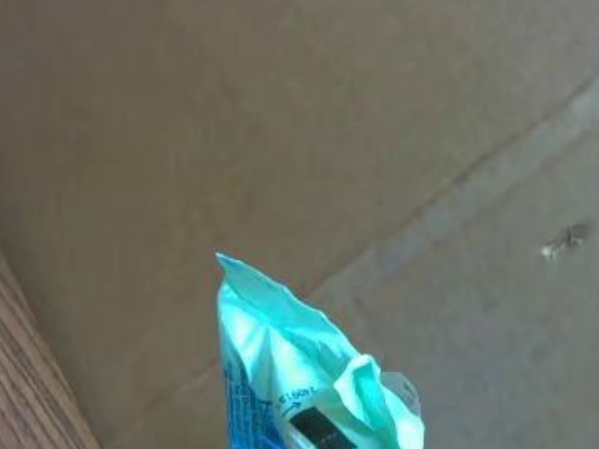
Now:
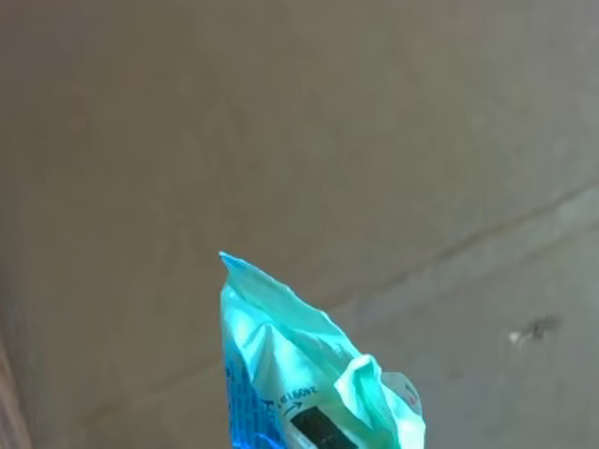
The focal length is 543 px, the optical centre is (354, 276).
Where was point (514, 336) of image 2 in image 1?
[547, 250]
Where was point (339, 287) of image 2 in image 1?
[356, 236]
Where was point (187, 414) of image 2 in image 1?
hidden
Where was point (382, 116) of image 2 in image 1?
[367, 49]
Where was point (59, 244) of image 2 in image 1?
[83, 249]
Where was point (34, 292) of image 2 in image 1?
[71, 300]
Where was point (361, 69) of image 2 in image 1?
[336, 5]
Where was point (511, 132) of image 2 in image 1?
[506, 34]
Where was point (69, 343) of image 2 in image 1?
[111, 341]
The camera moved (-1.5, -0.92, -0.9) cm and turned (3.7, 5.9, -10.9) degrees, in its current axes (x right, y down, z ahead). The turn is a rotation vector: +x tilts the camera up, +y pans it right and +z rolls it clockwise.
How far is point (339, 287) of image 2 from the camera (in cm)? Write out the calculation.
Same point in image 1: (356, 236)
Lens distortion: small
Without the rotation = (356, 236) rotated by (-3.7, -5.9, 10.9) degrees = (305, 267)
Disparity in x = 305 - 339 = -34 px
Pixels from centre = 305 - 354 = -49 px
Depth = (focal length * move right - pixels from centre * move ahead) / disparity = (543 * (-1.5) - (-49) * (-0.9)) / (-34) = (-814.5 - 44.1) / (-34) = -858.6 / (-34) = 25.3 cm
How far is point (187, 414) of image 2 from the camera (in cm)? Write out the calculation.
Same point in image 1: hidden, so can't triangulate
Depth ~ 25.2 cm
